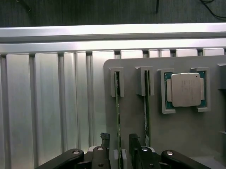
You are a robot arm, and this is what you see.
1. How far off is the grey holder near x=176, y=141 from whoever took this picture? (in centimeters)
19.0 centimeters
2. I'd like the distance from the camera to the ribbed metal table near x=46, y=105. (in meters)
0.193 meters
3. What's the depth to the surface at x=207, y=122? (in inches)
7.5 inches
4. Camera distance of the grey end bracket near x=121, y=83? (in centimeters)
16.6 centimeters
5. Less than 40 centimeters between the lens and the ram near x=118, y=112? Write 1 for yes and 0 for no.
1
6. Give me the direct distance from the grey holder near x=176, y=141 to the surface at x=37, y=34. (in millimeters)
243 millimeters
